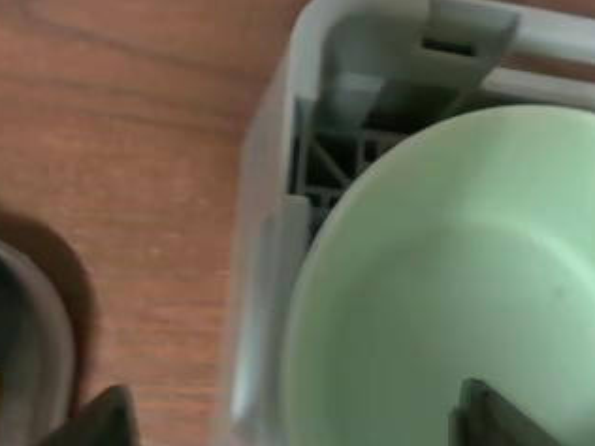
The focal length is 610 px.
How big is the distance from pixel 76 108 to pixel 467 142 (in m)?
0.18

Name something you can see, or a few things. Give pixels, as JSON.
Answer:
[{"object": "mint bowl", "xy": [573, 290]}]

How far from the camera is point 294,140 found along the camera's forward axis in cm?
17.0

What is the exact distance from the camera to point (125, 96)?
10.40 inches

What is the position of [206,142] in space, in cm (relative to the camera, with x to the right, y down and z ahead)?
(-4.0, -3.5, 26.6)

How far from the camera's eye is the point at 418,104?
0.773 feet

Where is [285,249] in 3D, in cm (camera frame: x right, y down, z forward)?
(-0.3, 0.7, 16.0)

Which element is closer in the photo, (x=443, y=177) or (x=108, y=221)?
(x=443, y=177)

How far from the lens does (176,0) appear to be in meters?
0.28

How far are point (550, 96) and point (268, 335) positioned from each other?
0.14m

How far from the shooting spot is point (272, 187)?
0.559 feet

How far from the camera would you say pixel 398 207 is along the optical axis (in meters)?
0.15

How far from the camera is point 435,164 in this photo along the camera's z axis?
0.475 ft

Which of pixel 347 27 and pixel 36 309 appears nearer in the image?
pixel 347 27

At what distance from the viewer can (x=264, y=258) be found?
0.570 feet

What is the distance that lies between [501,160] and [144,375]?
0.16m

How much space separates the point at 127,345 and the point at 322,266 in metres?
0.14

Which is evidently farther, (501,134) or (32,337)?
(32,337)
